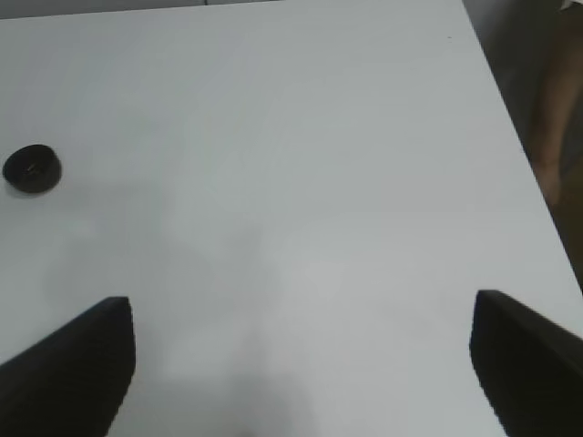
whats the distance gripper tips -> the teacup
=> Approximately 38.3 centimeters
